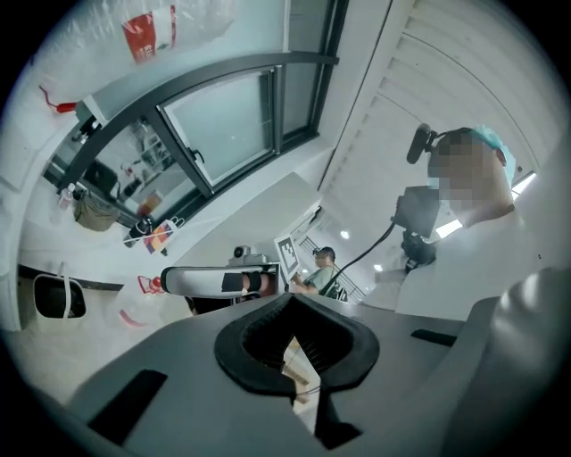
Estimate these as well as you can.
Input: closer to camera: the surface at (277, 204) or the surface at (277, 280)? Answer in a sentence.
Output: When the surface at (277, 204) and the surface at (277, 280) are compared by distance to the camera, the closer is the surface at (277, 280).
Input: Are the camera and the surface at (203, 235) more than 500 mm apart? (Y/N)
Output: Y.
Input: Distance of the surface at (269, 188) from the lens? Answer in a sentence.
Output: The image puts the surface at (269, 188) at a depth of 1252 mm.
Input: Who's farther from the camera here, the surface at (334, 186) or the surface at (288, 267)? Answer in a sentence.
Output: Of the surface at (334, 186) and the surface at (288, 267), the one with the larger depth is the surface at (334, 186).
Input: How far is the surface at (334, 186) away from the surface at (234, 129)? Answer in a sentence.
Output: In the real scene, the surface at (334, 186) and the surface at (234, 129) are separated by 2026 mm, point to point.
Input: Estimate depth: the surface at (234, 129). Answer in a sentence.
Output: The estimated depth of the surface at (234, 129) from the camera is 880 mm.
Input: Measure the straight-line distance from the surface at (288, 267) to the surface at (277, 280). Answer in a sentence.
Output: Measured point to point, the surface at (288, 267) and the surface at (277, 280) are 31 mm apart.
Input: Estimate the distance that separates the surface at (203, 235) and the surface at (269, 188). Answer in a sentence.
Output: From the surface at (203, 235) to the surface at (269, 188) it is 734 mm.
